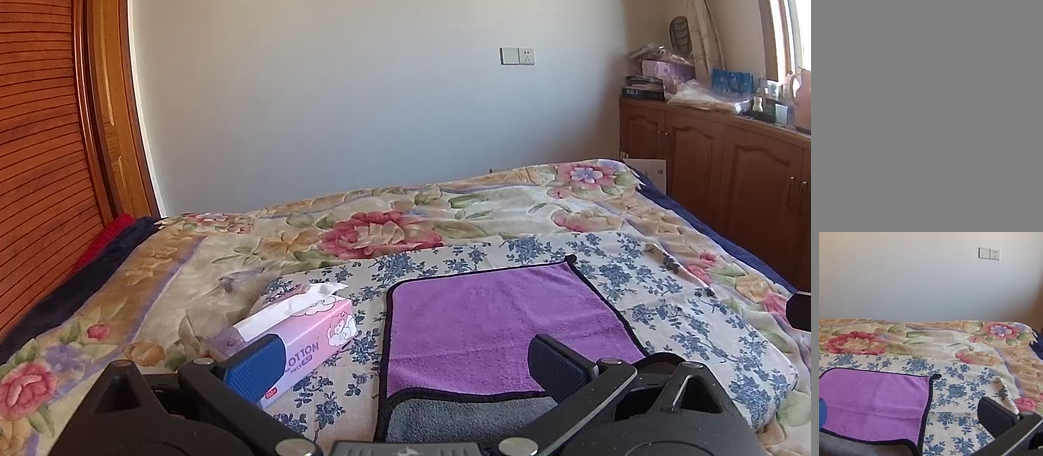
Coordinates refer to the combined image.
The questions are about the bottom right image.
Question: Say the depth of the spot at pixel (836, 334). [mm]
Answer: 930 mm

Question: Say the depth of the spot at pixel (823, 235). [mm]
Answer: 1605 mm

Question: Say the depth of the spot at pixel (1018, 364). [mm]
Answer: 725 mm

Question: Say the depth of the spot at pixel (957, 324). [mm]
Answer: 1061 mm

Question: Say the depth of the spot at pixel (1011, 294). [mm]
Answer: 1728 mm

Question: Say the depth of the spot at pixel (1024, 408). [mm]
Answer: 491 mm

